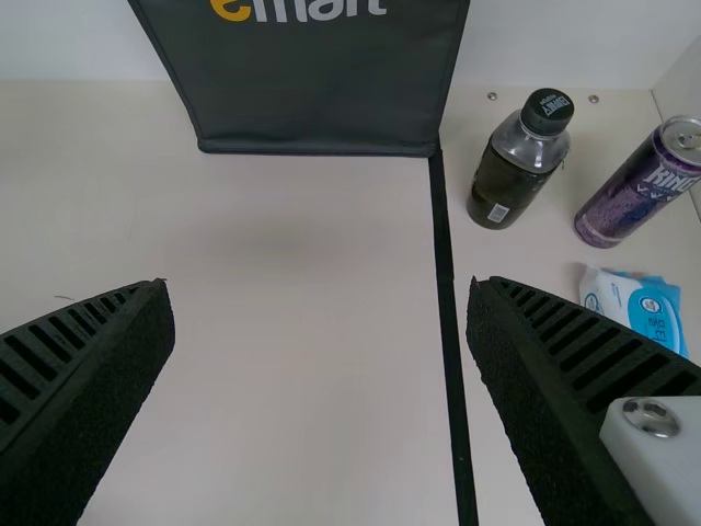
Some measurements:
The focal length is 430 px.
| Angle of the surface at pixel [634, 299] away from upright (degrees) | 82 |
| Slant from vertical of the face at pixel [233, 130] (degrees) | 1 |
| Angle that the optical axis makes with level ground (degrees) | 65 |
